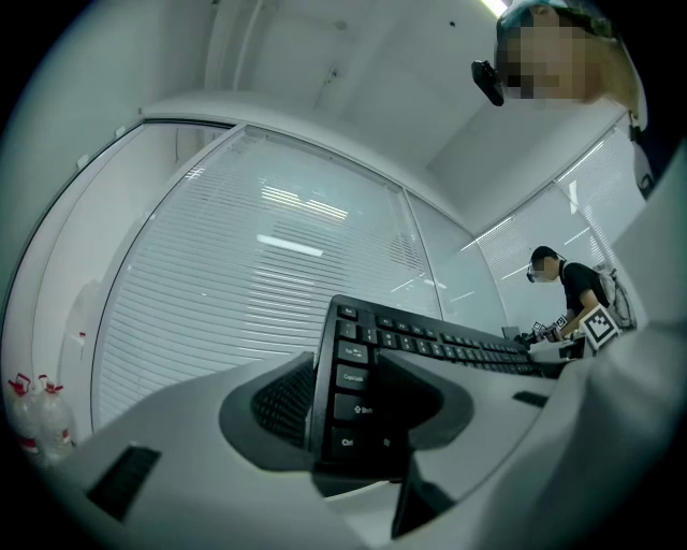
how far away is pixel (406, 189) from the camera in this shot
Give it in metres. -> 1.163 metres
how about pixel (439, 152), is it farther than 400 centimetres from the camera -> No
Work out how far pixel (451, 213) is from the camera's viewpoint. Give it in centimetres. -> 143.1 centimetres
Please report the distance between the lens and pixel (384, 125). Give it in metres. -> 1.451 metres
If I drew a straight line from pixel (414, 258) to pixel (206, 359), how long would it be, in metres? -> 0.895 metres
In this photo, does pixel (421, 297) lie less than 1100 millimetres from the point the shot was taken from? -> Yes
